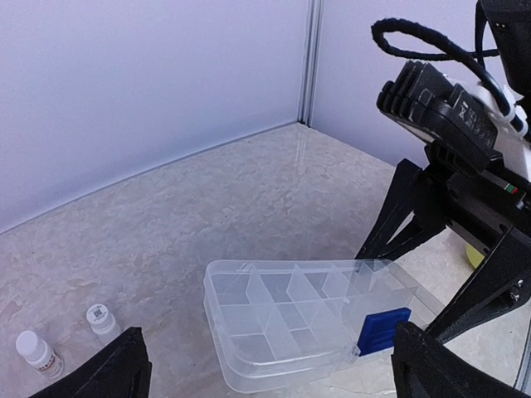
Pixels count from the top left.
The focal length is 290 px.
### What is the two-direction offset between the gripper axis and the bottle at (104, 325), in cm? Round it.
The gripper should go 16 centimetres to the left and 14 centimetres down.

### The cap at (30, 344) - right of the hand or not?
no

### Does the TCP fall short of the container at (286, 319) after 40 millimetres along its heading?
no

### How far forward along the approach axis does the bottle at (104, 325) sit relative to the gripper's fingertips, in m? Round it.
Estimated 0.10 metres.

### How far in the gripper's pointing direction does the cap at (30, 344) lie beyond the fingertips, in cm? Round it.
About 5 centimetres.

